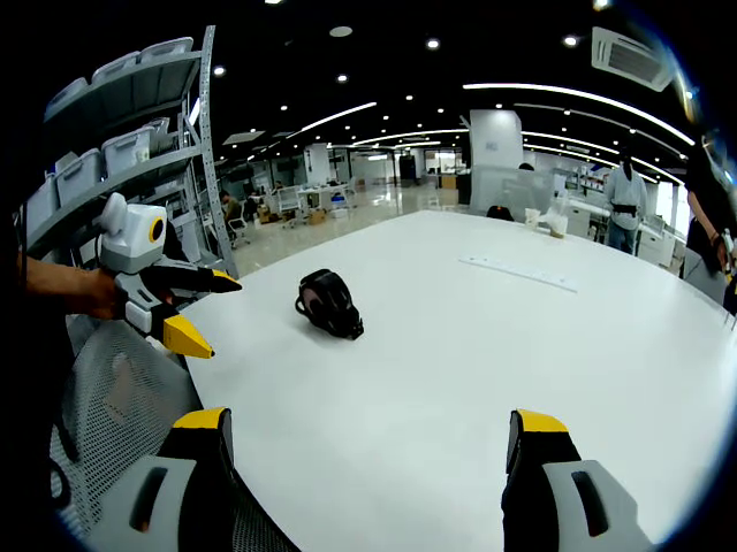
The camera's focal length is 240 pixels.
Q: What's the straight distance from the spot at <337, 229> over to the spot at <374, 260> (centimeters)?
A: 339.8
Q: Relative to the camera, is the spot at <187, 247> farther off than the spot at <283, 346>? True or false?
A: True
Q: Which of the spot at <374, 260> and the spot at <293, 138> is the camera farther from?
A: spot at <293, 138>
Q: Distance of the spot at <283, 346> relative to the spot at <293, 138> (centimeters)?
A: 615.7
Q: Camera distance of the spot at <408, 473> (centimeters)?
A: 16.5
